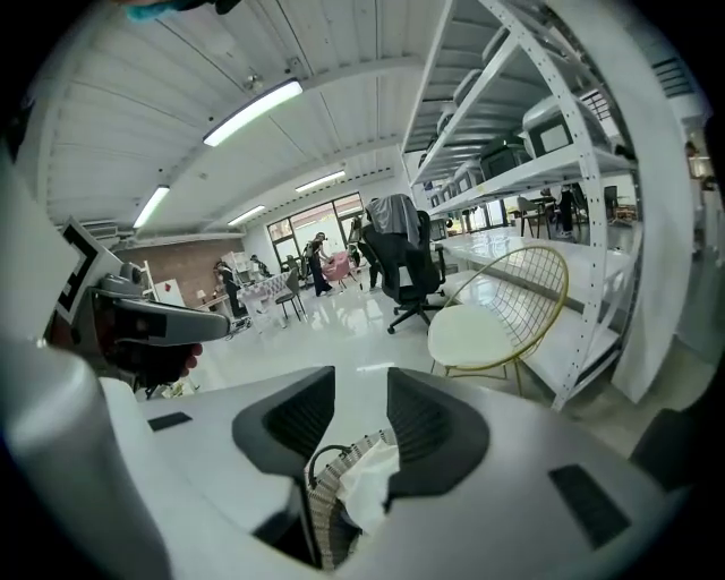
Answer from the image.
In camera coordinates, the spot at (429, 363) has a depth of 1.05 metres.
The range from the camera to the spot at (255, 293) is 2.28 metres.
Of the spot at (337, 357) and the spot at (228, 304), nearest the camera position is the spot at (337, 357).
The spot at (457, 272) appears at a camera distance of 2.14 metres.
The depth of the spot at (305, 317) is 2.65 metres.
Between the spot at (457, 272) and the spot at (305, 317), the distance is 2.35 metres.
